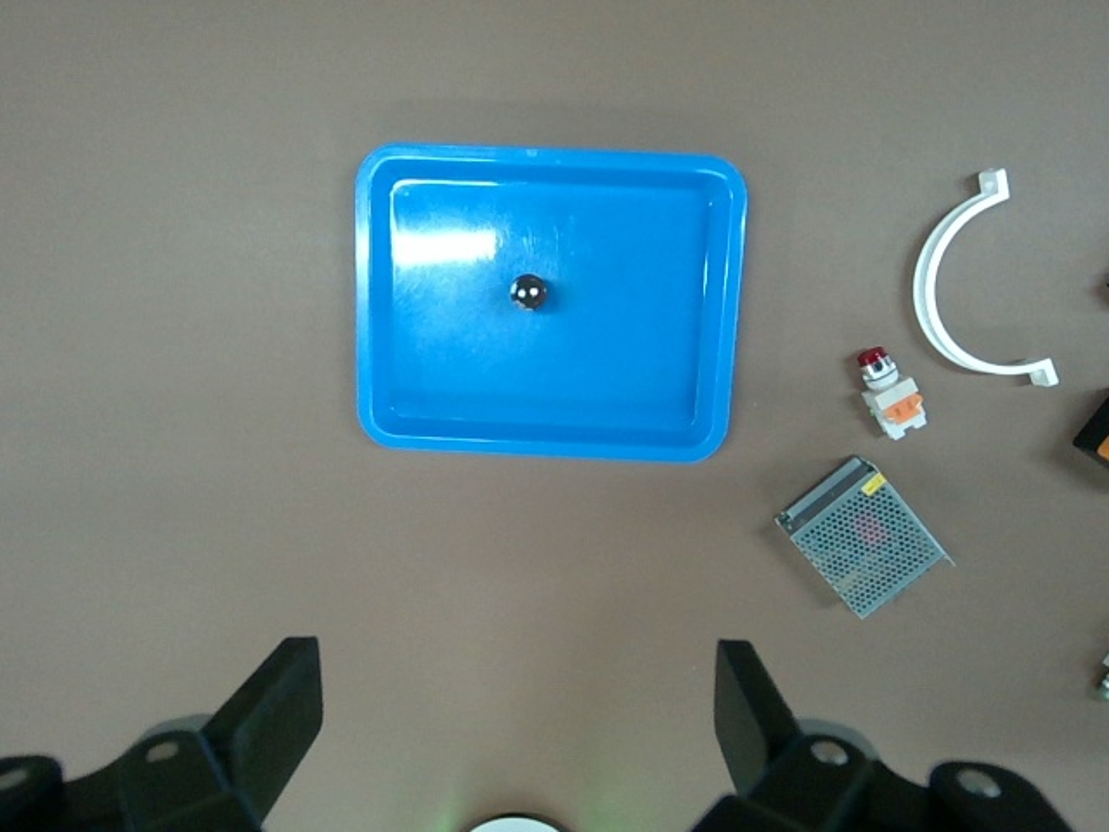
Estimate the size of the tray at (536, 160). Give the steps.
Actual size ≈ 33.7 cm
Edges: (356, 295), (739, 311)
Size in the image = √((739 − 356)² + (311 − 295)²) = 383 px
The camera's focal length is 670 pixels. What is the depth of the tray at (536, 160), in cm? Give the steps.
Depth = focal length × actual size / size in the image = 670 × 33.7 / 383 = 59.0 cm
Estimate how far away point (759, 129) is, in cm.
58.6
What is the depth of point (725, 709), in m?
0.14
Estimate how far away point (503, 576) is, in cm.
66.4
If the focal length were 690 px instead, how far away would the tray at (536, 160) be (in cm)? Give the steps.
Depth = focal length × actual size / size in the image = 690 × 33.7 / 383 = 60.7 cm
